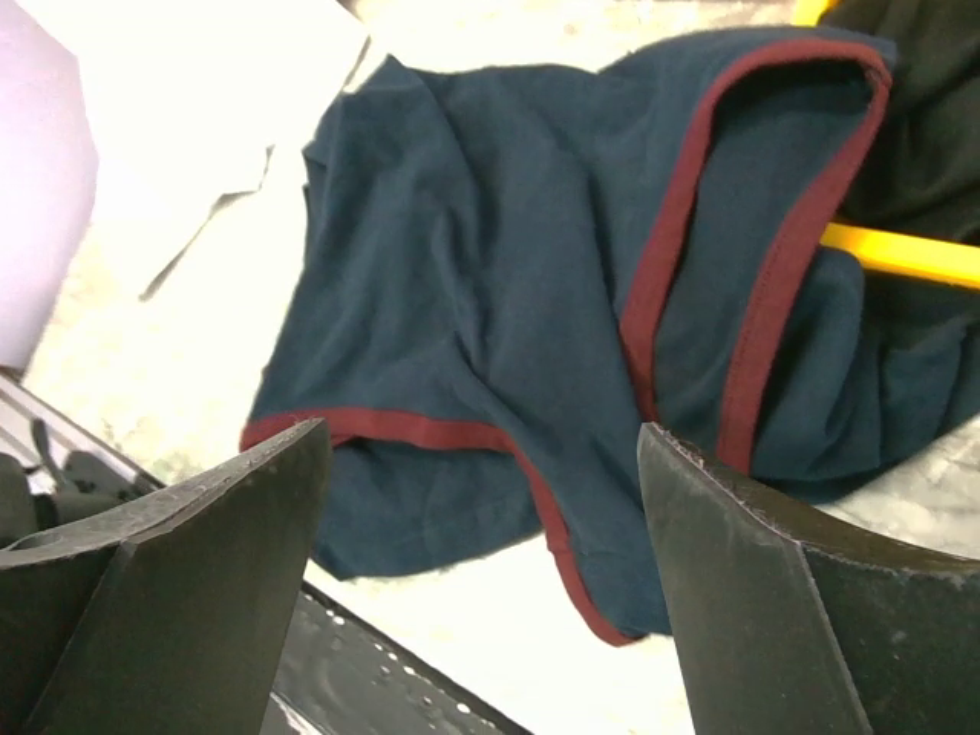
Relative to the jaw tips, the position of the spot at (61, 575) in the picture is lower.
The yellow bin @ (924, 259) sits 18.7 centimetres from the gripper's fingertips.
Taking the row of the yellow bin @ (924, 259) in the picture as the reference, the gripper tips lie below it.
